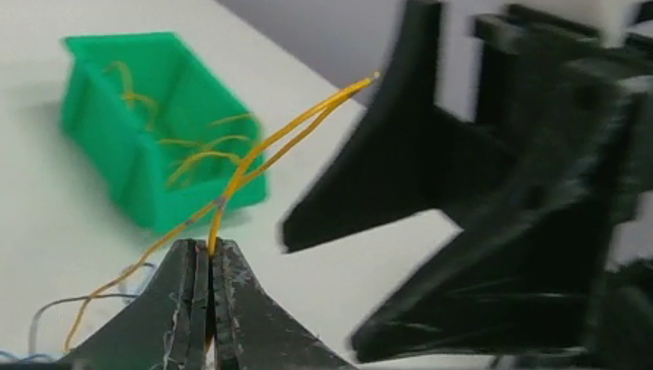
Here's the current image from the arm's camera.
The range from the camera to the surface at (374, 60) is 33.5 inches.
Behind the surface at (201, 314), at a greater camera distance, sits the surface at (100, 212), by 15.4 inches.
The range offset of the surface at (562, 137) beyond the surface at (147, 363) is 5.1 inches.
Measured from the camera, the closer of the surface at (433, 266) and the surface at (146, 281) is the surface at (433, 266).
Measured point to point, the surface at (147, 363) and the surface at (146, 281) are 15.9 inches apart.
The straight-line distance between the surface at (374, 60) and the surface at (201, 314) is 30.8 inches.
